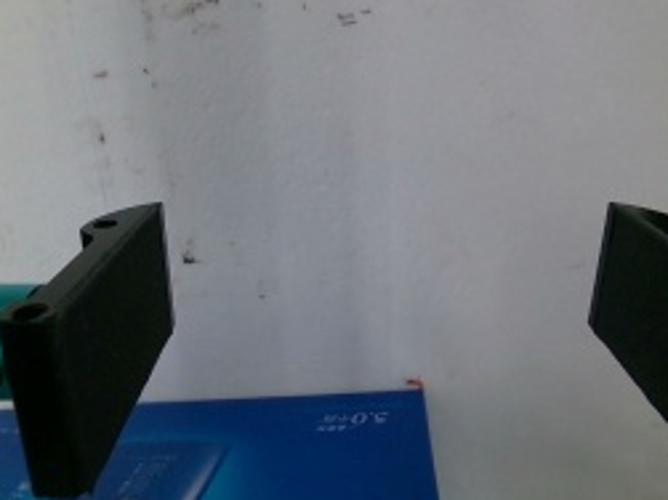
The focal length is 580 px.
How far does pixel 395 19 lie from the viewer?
26.8 centimetres

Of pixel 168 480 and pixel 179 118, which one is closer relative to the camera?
pixel 168 480

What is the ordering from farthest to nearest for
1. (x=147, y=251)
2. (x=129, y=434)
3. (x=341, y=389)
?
(x=341, y=389) → (x=129, y=434) → (x=147, y=251)

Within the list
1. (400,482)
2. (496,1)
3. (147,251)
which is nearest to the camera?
(147,251)

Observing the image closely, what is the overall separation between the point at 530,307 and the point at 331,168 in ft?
0.399

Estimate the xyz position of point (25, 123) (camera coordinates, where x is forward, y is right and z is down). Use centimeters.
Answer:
(29.4, -15.9, -6.5)

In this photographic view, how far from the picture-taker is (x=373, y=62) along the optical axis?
273 mm

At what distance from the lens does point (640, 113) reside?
0.875ft

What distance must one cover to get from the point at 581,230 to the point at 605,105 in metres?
0.060

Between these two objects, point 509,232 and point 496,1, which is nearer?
point 496,1

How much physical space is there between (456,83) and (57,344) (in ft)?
0.789

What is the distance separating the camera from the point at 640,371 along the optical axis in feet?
0.302

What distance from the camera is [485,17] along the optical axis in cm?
26.4

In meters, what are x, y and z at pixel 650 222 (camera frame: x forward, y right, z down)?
(0.092, 0.050, -0.004)

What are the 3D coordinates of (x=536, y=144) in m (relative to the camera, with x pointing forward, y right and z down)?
(0.274, 0.097, -0.050)

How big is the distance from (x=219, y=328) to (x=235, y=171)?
8.3cm

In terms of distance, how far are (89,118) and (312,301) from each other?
148 mm

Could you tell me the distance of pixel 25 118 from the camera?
0.293 meters

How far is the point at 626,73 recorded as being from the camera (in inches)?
10.37

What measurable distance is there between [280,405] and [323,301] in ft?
0.190

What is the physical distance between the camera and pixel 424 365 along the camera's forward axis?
302 mm

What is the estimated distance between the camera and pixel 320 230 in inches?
11.49
